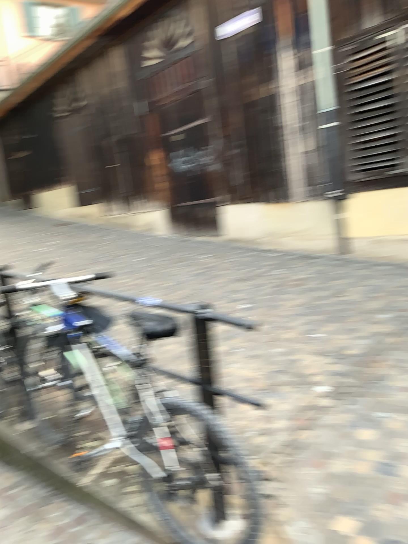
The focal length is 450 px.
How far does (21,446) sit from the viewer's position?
270 centimetres

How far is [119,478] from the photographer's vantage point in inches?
85.6

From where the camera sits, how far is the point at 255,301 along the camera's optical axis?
489 centimetres

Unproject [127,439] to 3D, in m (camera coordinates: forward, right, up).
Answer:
(2.01, -0.34, -0.75)

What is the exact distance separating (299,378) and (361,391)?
1.39ft

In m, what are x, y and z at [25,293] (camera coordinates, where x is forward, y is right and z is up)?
(2.71, -1.07, -0.14)

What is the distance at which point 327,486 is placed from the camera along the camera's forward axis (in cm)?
213

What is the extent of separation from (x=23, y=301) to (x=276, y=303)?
2.76 meters

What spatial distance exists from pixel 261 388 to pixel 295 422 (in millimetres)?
454

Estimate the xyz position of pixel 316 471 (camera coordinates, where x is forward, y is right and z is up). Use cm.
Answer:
(224, 55, -99)

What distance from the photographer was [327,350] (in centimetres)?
354

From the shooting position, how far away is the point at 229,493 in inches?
76.7

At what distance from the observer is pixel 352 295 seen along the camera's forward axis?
15.8 feet

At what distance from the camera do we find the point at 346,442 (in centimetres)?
244

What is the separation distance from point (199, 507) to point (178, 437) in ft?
1.01

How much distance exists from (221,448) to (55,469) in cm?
106

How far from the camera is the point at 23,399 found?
9.20ft
